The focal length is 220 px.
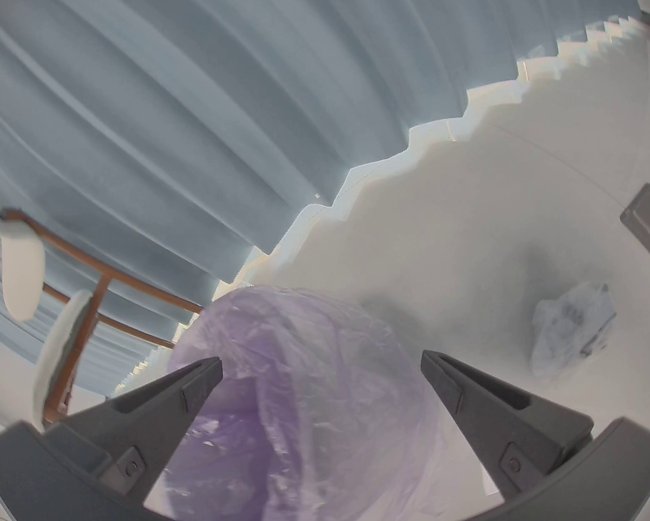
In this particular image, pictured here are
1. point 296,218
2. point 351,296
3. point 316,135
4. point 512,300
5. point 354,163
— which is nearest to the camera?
point 512,300

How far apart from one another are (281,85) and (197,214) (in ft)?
1.383

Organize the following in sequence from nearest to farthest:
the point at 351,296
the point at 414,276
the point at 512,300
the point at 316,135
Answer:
1. the point at 512,300
2. the point at 414,276
3. the point at 351,296
4. the point at 316,135

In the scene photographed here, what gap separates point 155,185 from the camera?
0.486 metres

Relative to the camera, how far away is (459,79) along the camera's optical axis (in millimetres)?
350

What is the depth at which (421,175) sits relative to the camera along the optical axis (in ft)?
1.460

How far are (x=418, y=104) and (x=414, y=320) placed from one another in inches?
19.28

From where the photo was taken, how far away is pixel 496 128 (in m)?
0.354

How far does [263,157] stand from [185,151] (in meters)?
0.186

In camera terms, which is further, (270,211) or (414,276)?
(270,211)

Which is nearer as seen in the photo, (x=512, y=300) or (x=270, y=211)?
(x=512, y=300)

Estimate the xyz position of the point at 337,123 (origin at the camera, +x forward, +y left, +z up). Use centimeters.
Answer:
(46.5, -3.0, 32.6)

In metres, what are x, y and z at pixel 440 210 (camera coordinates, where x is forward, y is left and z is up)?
(0.371, -0.216, 0.092)

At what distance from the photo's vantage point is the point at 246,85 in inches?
13.77

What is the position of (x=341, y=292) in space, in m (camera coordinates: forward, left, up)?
(0.433, -0.033, -0.064)

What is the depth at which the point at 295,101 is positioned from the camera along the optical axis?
1.412 feet

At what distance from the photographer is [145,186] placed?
1.535 feet

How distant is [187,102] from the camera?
0.371m

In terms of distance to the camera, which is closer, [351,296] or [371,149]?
[351,296]

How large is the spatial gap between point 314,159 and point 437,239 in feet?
1.107

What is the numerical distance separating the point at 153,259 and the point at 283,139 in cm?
57.0

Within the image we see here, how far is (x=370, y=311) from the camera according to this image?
1.225 feet

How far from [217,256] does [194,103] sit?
43.7cm
